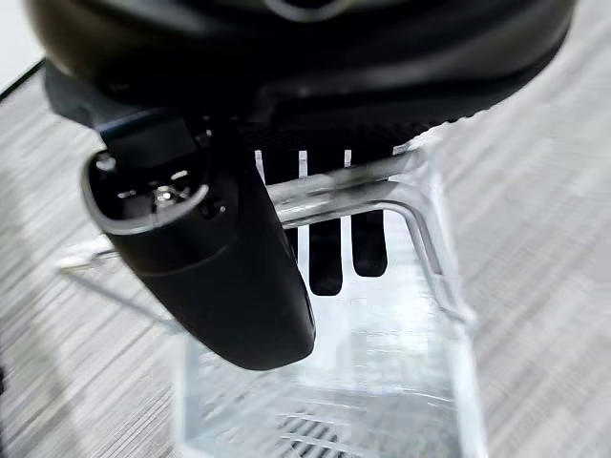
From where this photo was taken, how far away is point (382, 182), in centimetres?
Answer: 8.5 centimetres.
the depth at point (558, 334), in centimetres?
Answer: 51.0 centimetres.
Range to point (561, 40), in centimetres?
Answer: 5.4 centimetres.
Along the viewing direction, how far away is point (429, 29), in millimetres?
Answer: 42 millimetres.
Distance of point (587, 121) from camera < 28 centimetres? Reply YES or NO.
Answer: NO.
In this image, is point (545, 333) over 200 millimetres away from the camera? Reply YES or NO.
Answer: YES.
